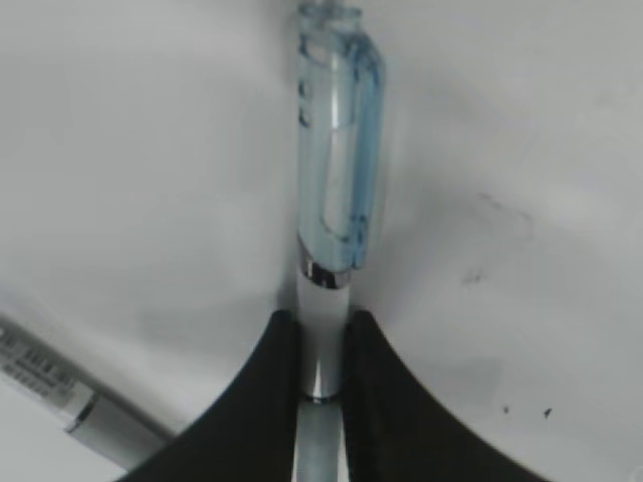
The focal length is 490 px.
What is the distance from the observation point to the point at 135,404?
135 mm

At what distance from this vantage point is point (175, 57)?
9.3 centimetres

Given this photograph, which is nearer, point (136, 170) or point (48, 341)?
point (136, 170)

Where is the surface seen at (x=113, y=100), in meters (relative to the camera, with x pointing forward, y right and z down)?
(0.097, -0.041, -0.024)

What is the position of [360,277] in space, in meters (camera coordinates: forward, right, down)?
(0.115, 0.009, 0.013)

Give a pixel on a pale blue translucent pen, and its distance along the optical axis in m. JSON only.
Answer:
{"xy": [337, 171], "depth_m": 0.097}

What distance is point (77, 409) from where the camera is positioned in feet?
0.409

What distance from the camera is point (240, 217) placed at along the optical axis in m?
0.109

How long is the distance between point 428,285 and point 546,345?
3.6 cm

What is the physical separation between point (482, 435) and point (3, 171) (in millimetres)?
137

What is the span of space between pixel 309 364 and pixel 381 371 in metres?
0.029

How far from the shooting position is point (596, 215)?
0.353ft

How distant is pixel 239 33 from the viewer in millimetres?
91

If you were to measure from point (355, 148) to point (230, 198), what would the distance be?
30 mm

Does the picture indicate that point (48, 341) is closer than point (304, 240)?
No

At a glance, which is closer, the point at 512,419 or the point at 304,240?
the point at 304,240

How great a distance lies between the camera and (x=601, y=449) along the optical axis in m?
0.141

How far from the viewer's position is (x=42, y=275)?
11.7 centimetres
